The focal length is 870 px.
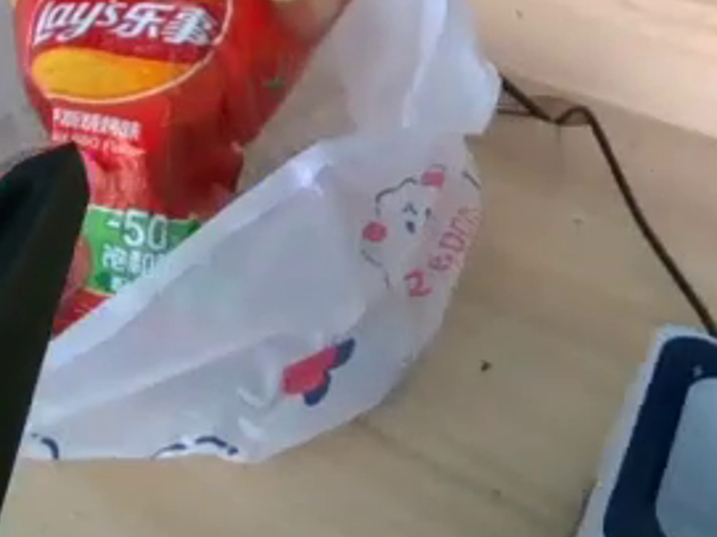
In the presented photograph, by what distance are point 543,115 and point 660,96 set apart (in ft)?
0.275

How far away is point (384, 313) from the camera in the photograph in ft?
1.024

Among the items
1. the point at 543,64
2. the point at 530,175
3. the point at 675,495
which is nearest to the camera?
the point at 675,495

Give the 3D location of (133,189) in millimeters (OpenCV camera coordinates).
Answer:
(-76, -27, 296)

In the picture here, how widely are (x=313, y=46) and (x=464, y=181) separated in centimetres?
8.6

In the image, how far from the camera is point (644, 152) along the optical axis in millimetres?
545

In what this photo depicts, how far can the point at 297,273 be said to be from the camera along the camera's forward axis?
28.3cm

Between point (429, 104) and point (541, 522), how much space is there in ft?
0.551

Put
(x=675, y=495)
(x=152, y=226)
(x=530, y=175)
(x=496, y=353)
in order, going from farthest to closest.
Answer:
1. (x=530, y=175)
2. (x=496, y=353)
3. (x=152, y=226)
4. (x=675, y=495)

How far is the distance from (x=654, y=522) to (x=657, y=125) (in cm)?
39.7

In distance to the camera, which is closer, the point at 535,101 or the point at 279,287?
the point at 279,287

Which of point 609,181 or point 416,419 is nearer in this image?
point 416,419

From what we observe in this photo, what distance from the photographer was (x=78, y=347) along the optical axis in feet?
0.850

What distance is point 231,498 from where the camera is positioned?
0.299m

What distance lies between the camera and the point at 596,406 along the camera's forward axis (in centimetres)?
35.4

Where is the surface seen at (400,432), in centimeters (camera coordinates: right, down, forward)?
(1.6, 6.1, 33.1)

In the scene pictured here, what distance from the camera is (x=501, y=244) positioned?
1.443ft

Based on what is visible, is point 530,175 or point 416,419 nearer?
point 416,419

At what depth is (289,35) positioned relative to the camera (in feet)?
1.142

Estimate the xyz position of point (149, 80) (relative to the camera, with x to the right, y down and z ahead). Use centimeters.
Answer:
(-7.3, -6.6, 30.4)

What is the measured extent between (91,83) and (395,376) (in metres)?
0.152

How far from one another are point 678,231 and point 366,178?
0.242 metres

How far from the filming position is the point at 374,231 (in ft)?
1.006
